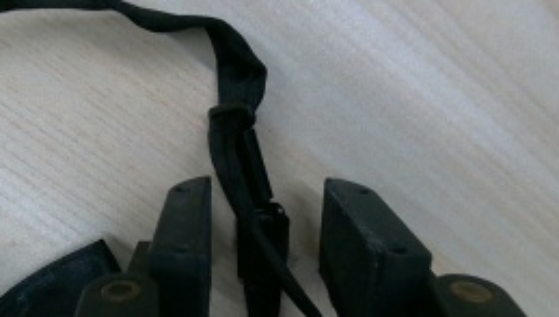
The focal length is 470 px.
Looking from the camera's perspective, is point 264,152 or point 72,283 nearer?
point 72,283

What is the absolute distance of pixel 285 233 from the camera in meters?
0.10

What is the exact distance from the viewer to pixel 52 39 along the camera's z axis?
104mm

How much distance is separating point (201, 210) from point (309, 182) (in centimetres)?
4.3

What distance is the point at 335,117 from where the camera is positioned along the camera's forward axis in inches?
4.67

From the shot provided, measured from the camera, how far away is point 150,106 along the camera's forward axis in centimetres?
10.9

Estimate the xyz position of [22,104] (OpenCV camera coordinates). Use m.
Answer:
(-0.059, -0.013, 0.103)

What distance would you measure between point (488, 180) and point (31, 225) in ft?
0.38

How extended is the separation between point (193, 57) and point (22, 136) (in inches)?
1.73

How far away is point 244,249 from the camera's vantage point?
0.363ft

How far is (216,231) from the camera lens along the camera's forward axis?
4.48 inches

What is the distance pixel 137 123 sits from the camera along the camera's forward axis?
0.357 feet

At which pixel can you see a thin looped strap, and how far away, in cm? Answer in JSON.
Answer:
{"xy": [234, 91], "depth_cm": 11.2}

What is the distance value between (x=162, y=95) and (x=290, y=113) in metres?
0.03

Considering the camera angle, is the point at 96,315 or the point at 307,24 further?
the point at 307,24

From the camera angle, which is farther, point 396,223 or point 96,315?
point 396,223

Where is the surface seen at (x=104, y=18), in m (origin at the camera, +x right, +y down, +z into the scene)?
(-0.040, -0.032, 0.106)

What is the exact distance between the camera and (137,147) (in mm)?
109
